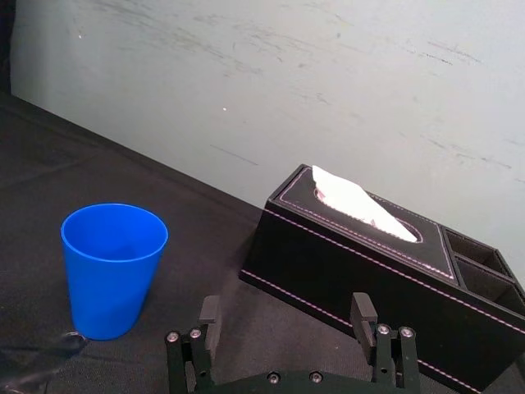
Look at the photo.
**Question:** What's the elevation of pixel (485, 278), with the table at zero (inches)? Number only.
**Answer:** 3.3

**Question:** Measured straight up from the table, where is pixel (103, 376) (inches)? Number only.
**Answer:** 0.0

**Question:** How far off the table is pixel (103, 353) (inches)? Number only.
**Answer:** 0.0

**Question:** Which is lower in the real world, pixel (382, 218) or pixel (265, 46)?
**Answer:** pixel (382, 218)

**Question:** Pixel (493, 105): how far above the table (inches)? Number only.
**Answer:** 8.9

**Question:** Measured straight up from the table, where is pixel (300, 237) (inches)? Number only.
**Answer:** 3.0

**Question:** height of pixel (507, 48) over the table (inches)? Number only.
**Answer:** 12.1

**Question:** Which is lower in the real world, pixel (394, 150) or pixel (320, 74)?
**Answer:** pixel (394, 150)

